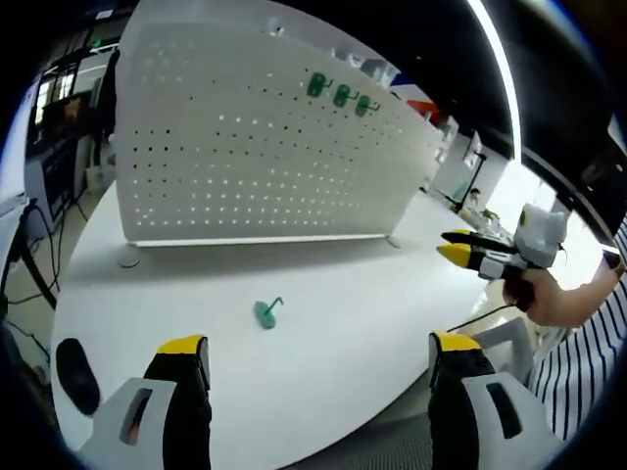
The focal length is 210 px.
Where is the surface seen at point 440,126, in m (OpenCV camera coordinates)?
(2.679, -2.445, 3.431)

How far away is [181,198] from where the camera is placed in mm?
282

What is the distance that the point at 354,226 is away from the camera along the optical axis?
0.538m

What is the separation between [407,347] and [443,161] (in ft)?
16.721

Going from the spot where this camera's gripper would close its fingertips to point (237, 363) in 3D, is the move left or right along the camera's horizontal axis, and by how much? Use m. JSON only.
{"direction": "left", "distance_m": 0.095}

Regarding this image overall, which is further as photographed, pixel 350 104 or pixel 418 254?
pixel 418 254

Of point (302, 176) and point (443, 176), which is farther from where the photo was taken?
point (443, 176)

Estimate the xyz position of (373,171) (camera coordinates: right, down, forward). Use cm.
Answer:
(13.1, -15.5, 44.6)

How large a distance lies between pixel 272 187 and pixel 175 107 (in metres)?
0.219

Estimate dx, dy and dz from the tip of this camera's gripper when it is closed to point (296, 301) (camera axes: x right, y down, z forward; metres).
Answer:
(-0.030, 0.050, 0.207)

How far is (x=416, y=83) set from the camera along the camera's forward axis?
278.5 cm

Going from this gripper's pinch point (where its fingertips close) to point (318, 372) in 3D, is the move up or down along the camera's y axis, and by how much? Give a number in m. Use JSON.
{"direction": "down", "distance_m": 0.128}

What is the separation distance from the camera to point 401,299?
420mm

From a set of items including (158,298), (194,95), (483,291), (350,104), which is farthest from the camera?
(483,291)

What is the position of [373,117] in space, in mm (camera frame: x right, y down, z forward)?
(113, -240, 350)

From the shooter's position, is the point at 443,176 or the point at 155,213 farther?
the point at 443,176

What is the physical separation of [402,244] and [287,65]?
1.979ft

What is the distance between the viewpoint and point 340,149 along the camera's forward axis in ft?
1.210

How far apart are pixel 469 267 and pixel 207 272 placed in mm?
391

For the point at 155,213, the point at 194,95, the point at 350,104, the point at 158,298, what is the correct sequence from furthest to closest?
1. the point at 350,104
2. the point at 155,213
3. the point at 158,298
4. the point at 194,95

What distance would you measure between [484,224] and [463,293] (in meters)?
3.023

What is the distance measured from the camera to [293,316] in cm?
30.4

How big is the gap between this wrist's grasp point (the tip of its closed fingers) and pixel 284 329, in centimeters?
18.1

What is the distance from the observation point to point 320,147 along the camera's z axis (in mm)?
348

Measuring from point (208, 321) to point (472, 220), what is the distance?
348.8 cm

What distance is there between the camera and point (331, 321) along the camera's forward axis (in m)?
0.320

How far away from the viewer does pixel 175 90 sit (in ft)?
0.575
